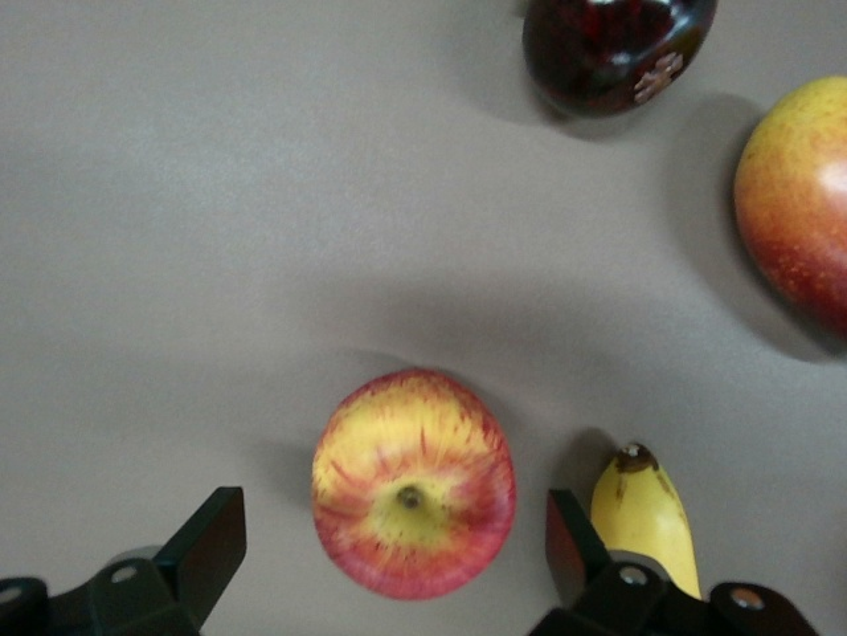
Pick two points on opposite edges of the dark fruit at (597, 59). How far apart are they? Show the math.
Physical size ~ 5.4 cm
Edge pixels: (524, 59), (692, 59)
Apparent size = 692 - 524 = 168 px
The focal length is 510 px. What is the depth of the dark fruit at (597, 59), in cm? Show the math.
Depth = focal length * physical size / apparent size = 510 * 5.4 / 168 = 16.4 cm
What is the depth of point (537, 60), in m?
0.173
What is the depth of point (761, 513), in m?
0.228
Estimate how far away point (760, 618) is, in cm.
9.1
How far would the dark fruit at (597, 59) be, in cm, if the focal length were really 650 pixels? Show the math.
Depth = focal length * physical size / apparent size = 650 * 5.4 / 168 = 20.9 cm
